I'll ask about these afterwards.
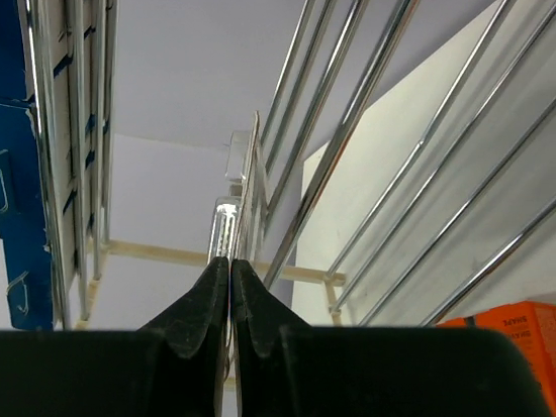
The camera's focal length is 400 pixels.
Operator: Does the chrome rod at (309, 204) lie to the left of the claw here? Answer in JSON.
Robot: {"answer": false}
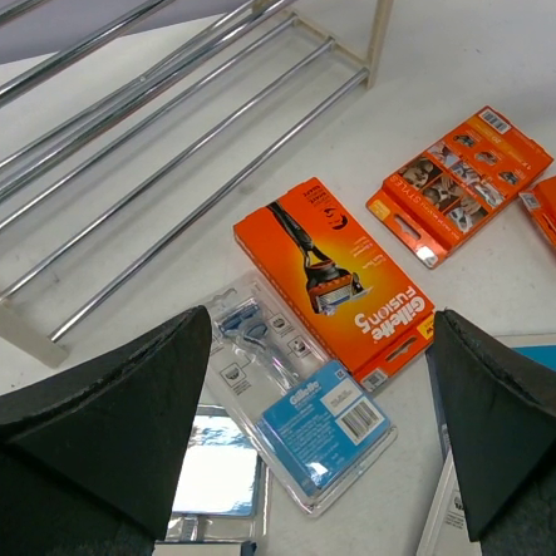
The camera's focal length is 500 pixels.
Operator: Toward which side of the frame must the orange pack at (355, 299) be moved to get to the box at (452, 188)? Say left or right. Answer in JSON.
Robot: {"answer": "right"}
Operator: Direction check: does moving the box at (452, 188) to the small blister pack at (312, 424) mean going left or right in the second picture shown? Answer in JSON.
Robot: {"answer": "left"}
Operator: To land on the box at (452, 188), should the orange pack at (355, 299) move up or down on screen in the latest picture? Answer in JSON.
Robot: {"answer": "up"}
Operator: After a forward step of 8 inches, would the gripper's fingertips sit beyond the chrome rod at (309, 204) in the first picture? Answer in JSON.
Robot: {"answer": true}
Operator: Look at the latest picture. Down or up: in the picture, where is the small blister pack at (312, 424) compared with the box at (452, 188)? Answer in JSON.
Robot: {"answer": "down"}
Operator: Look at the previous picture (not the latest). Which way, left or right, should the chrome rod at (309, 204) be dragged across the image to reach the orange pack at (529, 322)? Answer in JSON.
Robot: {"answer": "right"}
